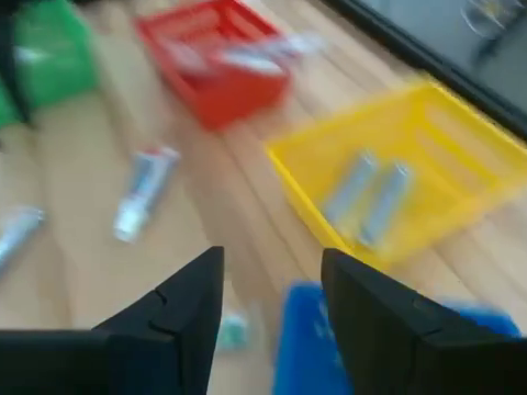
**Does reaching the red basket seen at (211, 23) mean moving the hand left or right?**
left

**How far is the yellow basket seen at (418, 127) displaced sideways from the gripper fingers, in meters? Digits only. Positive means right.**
0.134

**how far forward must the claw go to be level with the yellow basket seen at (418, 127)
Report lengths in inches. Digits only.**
8.1

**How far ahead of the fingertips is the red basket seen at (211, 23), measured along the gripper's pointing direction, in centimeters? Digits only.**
35.4

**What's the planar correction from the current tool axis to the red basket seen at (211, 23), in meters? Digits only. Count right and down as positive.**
(-0.052, -0.102)

